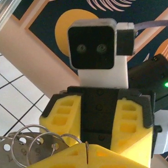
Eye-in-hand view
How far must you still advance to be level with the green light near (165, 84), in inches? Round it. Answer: roughly 6 inches
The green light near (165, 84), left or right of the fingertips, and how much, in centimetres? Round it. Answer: right 10 centimetres
